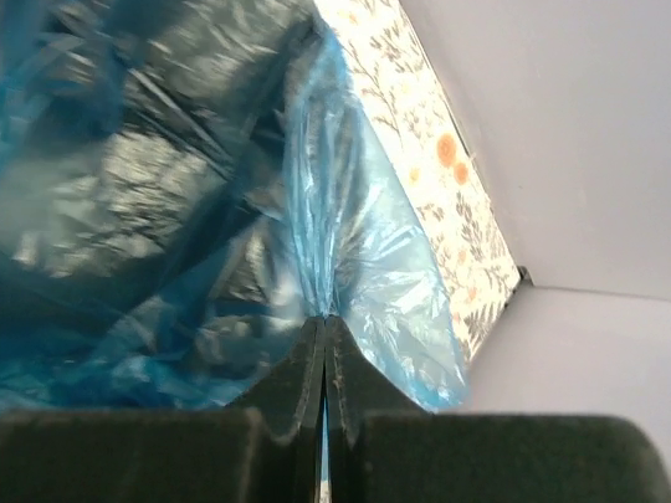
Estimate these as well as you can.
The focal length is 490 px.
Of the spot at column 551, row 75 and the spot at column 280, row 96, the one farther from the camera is the spot at column 551, row 75.
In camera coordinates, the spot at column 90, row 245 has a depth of 13.8cm.
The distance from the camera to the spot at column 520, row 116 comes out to 56.6cm.
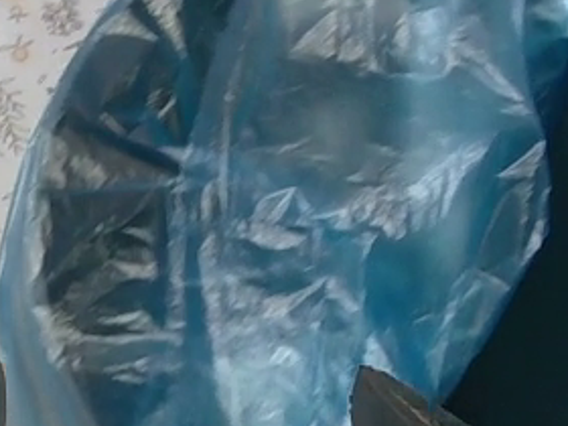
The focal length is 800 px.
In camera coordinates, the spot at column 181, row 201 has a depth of 17.4cm.
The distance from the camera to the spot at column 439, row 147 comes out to 20.7cm.
